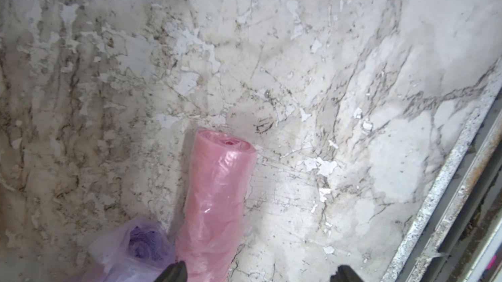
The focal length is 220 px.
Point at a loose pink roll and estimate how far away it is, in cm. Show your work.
Location: (216, 213)
Edge pixels: (184, 212), (242, 223)
Apparent span = √((242 - 184)² + (223 - 212)²) = 59 px
Actual span ≈ 3.6 cm
Distance = focal length · actual span / apparent span = 220 · 3.6 / 59 = 13.4 cm
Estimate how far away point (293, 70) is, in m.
0.141
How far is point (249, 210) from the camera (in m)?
0.160
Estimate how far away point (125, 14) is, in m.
0.139
